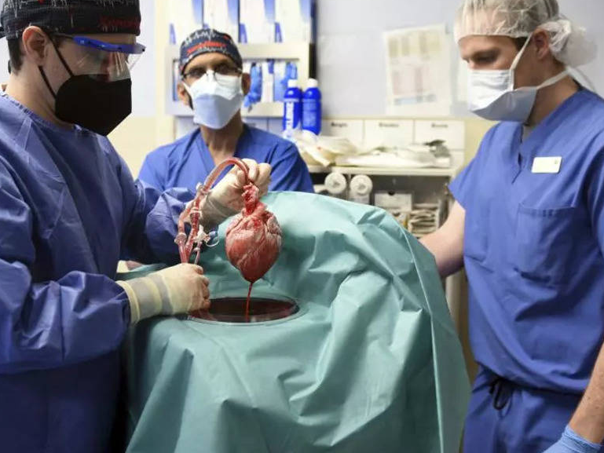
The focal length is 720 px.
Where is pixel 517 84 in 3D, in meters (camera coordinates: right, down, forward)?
(0.51, -0.33, 1.70)

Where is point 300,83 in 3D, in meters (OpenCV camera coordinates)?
(-0.01, -0.60, 2.99)

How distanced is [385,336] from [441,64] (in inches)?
82.8

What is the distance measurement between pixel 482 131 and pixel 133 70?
1580 mm

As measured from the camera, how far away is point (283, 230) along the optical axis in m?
1.33

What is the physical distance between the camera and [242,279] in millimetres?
1352

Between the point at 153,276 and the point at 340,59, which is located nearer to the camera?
the point at 153,276

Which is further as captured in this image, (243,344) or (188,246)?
(188,246)

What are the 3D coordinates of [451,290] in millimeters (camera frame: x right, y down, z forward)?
(572, 244, 2772)

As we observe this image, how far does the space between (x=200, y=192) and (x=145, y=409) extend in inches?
19.8

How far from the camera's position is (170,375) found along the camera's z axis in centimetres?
100

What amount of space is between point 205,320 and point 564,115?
39.3 inches

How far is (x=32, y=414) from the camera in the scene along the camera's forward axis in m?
1.04

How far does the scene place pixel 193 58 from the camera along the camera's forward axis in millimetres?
2282

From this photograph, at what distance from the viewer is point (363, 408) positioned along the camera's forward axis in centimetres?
101

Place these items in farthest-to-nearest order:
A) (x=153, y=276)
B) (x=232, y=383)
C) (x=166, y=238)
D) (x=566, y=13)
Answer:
1. (x=566, y=13)
2. (x=166, y=238)
3. (x=153, y=276)
4. (x=232, y=383)

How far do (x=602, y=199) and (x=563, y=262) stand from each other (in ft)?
0.51

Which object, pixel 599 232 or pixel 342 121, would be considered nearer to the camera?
pixel 599 232

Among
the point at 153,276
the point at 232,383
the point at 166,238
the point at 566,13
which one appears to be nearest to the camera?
the point at 232,383

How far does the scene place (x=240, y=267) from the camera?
124 cm

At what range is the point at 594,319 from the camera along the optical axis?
152 cm

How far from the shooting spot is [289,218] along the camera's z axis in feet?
4.39

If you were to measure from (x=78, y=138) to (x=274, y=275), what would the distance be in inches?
17.0
